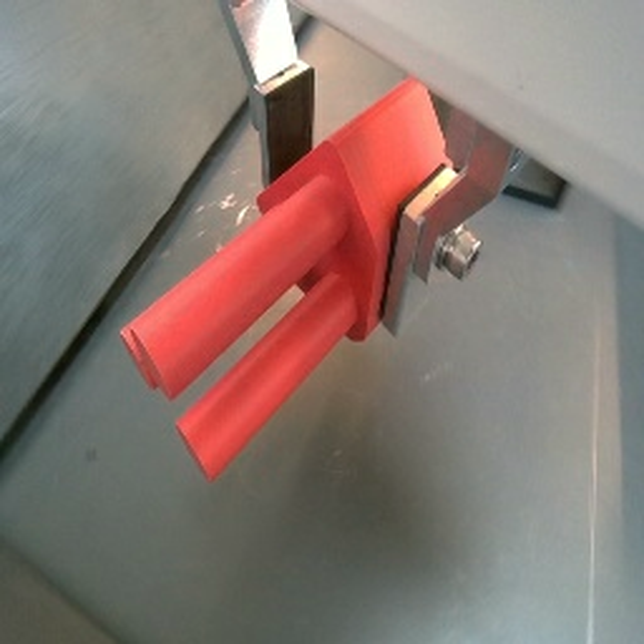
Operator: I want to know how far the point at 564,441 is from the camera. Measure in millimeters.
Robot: 177mm
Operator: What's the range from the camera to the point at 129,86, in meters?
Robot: 0.244m
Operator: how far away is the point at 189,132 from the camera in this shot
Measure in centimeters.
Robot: 26.5cm
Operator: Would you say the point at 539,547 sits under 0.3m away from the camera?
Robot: yes
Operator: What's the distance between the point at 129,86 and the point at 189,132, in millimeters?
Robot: 40mm
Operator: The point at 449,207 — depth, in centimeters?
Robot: 10.8cm
